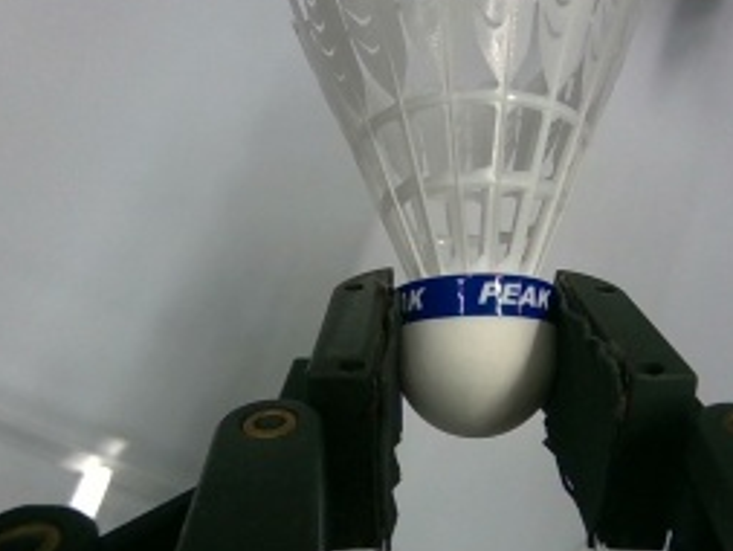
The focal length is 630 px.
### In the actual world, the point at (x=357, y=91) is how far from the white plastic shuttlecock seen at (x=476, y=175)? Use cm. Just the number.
2.1

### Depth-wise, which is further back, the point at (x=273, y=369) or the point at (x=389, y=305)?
point at (x=273, y=369)

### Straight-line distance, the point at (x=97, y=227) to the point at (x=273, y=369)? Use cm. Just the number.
9.2

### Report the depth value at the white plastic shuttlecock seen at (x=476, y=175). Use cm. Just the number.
8.7

